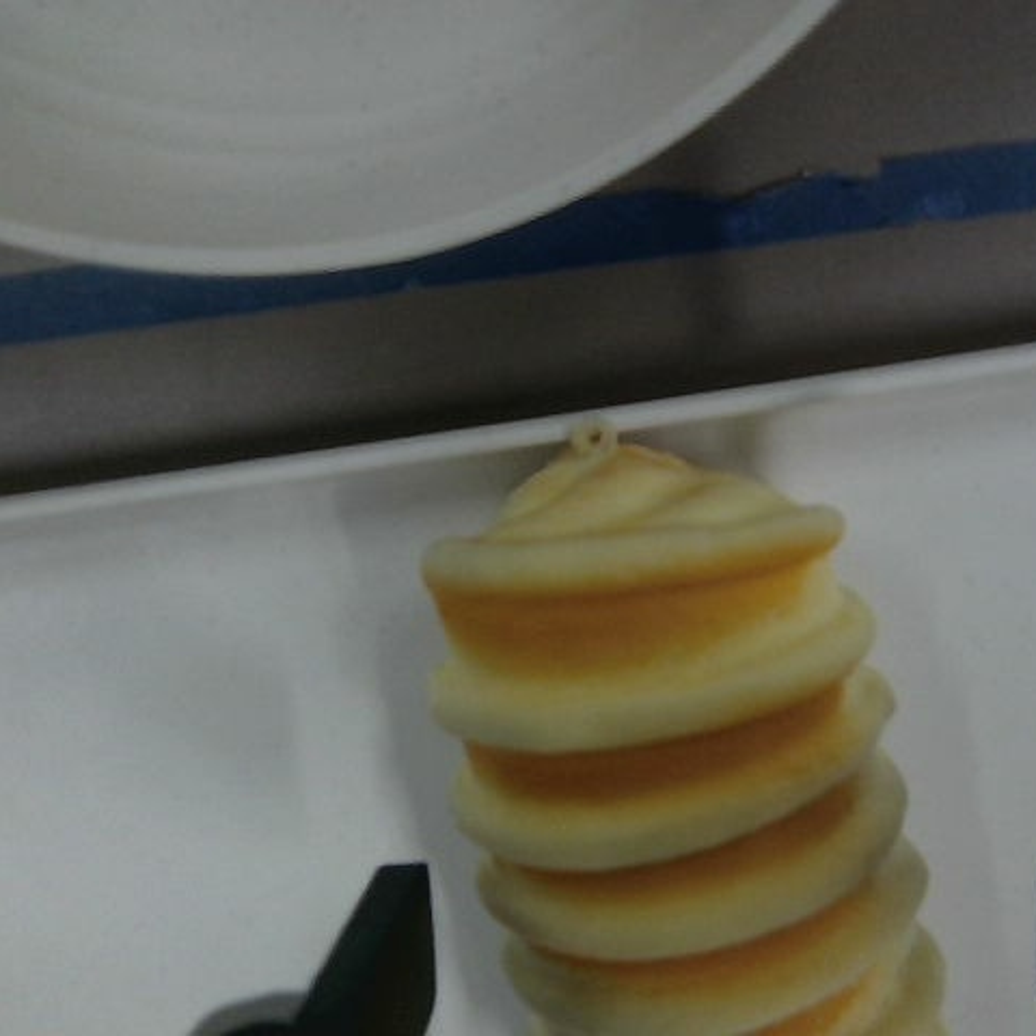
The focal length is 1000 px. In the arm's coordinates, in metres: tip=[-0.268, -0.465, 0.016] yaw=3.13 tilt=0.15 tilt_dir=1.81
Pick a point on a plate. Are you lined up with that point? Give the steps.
Plate: pixel (188, 134)
Where the gripper would land: (730, 879)
Gap right in the image ≈ -0.071 m
Gap up in the image ≈ 0.114 m
Image right, in the arm's axes = (cos(yaw), sin(yaw)) = (cos(3.13), sin(3.13)) = (-1.000, 0.012)
Image up, in the arm's axes = (-sin(yaw), cos(yaw)) = (-0.012, -1.000)
Move = gap right × image right + gap up × image up = -0.071 × (-1.000, 0.012) + 0.114 × (-0.012, -1.000) = (0.070, -0.115) m
Goal = tip + move = (-0.268, -0.465) + (0.070, -0.115) = (-0.198, -0.580) m
Length of the move = √(0.070² + (-0.115)²) = 0.135 m
Lined up (within 0.02 m)? 0.135 ≥ 0.02, so no
